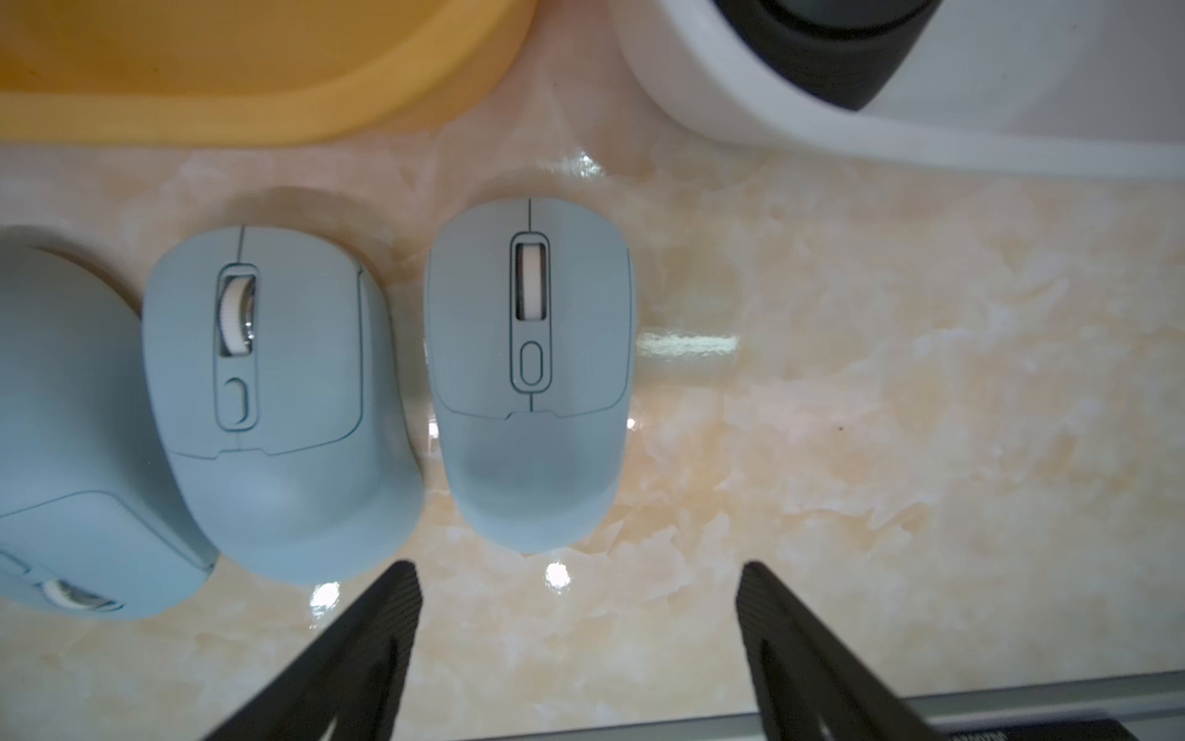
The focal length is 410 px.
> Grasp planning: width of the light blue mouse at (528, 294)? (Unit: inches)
2.0 inches
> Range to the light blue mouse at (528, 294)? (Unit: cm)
10.0 centimetres
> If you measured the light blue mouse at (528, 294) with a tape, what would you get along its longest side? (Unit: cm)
9.2 centimetres
